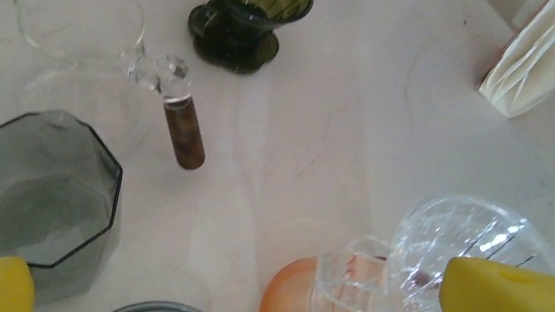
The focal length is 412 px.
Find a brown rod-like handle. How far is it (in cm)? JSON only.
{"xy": [185, 132], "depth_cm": 28.0}
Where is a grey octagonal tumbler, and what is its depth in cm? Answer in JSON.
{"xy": [32, 200], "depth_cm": 29.1}
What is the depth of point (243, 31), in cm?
38.0
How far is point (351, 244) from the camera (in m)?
0.353
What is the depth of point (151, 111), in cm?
35.8
